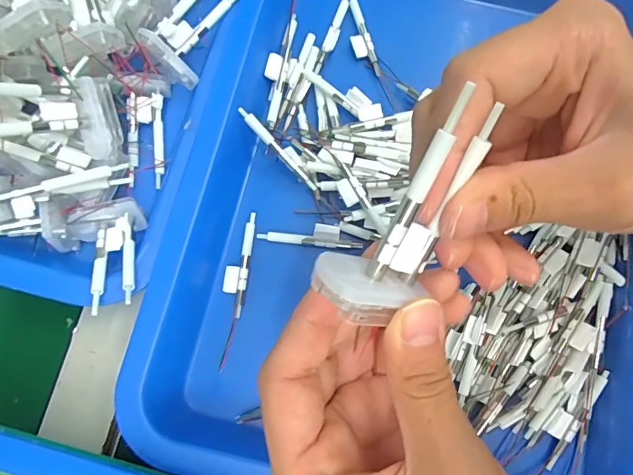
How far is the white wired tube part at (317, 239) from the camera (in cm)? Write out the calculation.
Edge pixels: (256, 238), (363, 243)
Real size ≈ 6.0 cm
Size in the image = √((363 - 256)² + (243 - 238)²) = 107 px
Focal length ≈ 470 px
Distance = focal length · real size / size in the image = 470 · 6.0 / 107 = 26.4 cm
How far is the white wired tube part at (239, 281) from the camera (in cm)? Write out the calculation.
Edge pixels: (250, 214), (224, 366)
Real size ≈ 8.6 cm
Size in the image = √((250 - 224)² + (366 - 214)²) = 154 px
Distance = focal length · real size / size in the image = 470 · 8.6 / 154 = 26.2 cm
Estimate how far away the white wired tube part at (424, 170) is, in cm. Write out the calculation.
Edge pixels: (473, 83), (372, 278)
Real size ≈ 5.8 cm
Size in the image = √((473 - 372)² + (278 - 83)²) = 220 px
Distance = focal length · real size / size in the image = 470 · 5.8 / 220 = 12.4 cm
